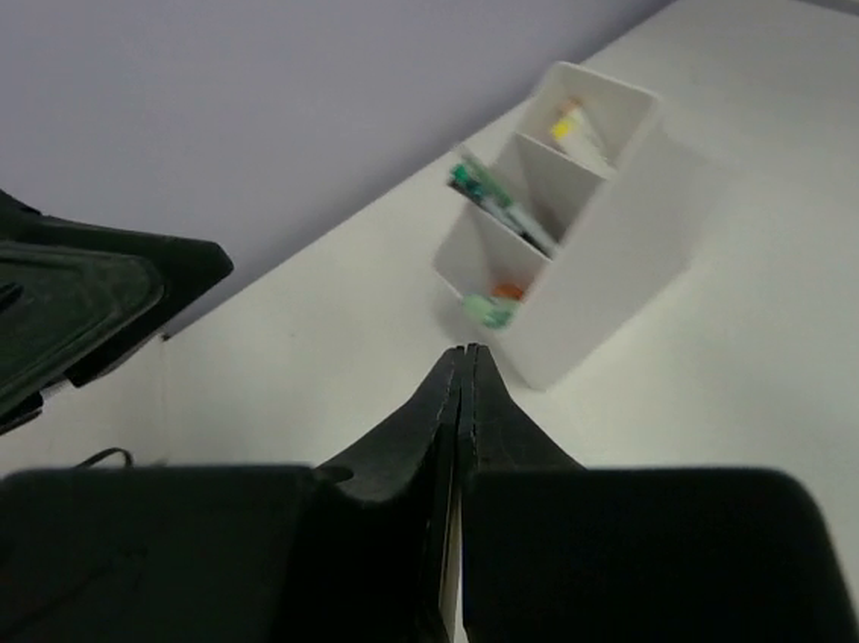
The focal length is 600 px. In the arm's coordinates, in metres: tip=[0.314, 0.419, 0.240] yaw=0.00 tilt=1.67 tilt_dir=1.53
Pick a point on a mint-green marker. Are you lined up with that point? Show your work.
Mint-green marker: pixel (487, 310)
Spot straight below the gripper: (635, 618)
Offset right in the image ≈ -0.044 m
Offset up in the image ≈ 0.150 m
Image right, in the arm's axes = (cos(yaw), sin(yaw)) = (cos(0.00), sin(0.00)) = (1.000, 0.000)
Image up, in the arm's axes = (-sin(yaw), cos(yaw)) = (0.000, 1.000)
Move = offset right * image right + offset up * image up = -0.044 * (1.000, 0.000) + 0.150 * (0.000, 1.000) = (-0.044, 0.150) m
Goal = tip + move = (0.314, 0.419) + (-0.044, 0.150) = (0.270, 0.569) m
Distance to move = sqrt((-0.044)^2 + 0.150^2) = 0.156 m
Lined up (within 0.02 m)? 0.156 >= 0.02, so no
